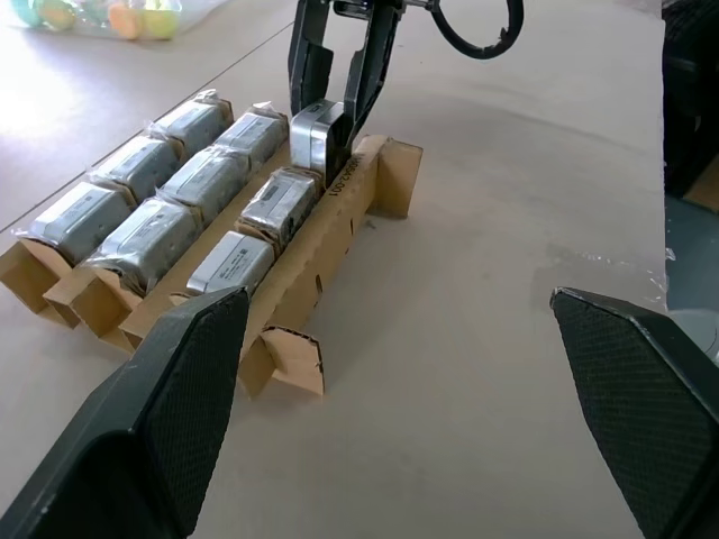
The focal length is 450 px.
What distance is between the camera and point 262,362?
0.195 meters

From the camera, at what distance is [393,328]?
0.759ft

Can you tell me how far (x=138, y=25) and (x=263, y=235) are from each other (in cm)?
38.2

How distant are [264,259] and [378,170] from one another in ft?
0.348

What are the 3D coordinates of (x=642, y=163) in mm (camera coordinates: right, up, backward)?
(210, 82, -329)

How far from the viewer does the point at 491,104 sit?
379 mm

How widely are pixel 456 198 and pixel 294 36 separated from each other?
142 millimetres

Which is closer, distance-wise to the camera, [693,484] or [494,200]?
[693,484]

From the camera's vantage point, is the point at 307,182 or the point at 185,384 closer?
the point at 185,384

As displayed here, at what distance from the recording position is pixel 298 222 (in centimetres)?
23.3

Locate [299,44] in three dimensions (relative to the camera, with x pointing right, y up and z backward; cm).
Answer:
(-3.3, 12.2, -23.4)

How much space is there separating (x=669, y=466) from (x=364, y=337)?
16.9 cm

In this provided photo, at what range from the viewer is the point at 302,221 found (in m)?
0.238

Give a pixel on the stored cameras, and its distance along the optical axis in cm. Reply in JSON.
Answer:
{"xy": [151, 230], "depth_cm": 20.7}

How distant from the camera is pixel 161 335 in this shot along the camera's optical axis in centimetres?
7.2

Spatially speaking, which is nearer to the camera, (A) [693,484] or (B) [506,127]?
(A) [693,484]

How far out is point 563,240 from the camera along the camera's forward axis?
0.903 ft

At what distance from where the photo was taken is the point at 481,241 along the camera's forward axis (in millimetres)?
274
